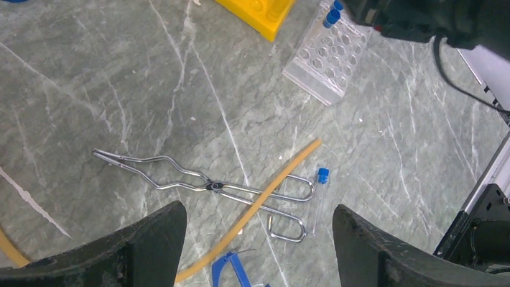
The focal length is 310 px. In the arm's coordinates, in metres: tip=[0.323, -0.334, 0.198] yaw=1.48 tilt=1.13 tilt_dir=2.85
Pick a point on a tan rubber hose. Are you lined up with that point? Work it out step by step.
Tan rubber hose: pixel (186, 273)
Going straight down, the gripper lands at: (197, 222)
Gap right in the image ≈ -0.009 m
Gap up in the image ≈ -0.050 m
Image right, in the arm's axes = (cos(yaw), sin(yaw)) = (cos(1.48), sin(1.48)) = (0.091, 0.996)
Image up, in the arm's axes = (-sin(yaw), cos(yaw)) = (-0.996, 0.091)
Move = gap right * image right + gap up * image up = -0.009 * (0.091, 0.996) + (-0.050) * (-0.996, 0.091) = (0.049, -0.014) m
Goal = tip + move = (0.323, -0.334) + (0.049, -0.014) = (0.372, -0.348) m
Length of the move = sqrt(0.049^2 + (-0.014)^2) = 0.051 m
Lined up (within 0.02 m)? 0.051 >= 0.02, so no
